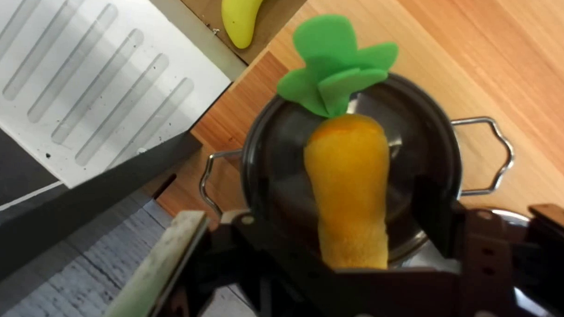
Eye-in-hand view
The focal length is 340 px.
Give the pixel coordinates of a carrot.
[350, 184]

